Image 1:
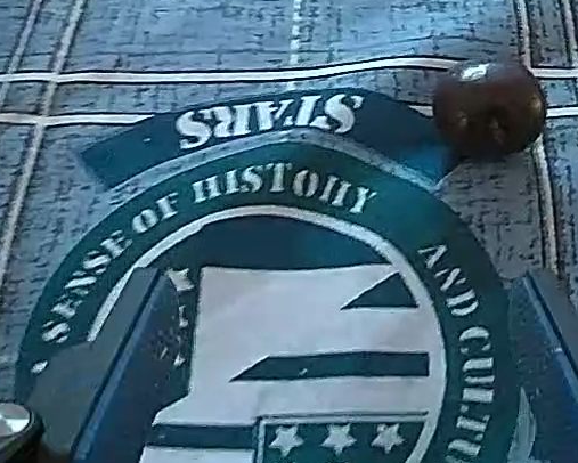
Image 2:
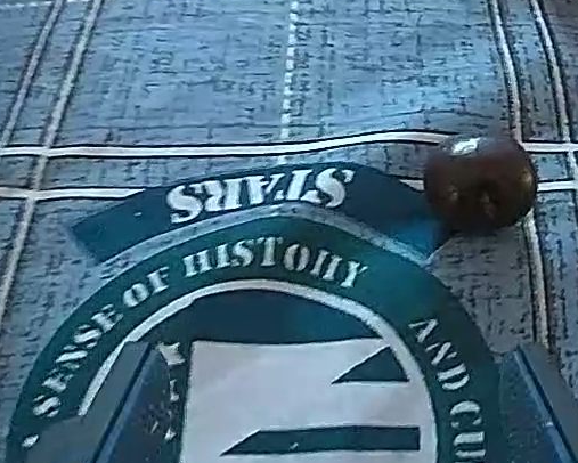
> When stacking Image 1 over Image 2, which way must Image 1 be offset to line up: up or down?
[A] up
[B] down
B
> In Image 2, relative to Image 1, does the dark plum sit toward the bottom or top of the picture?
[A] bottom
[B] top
A
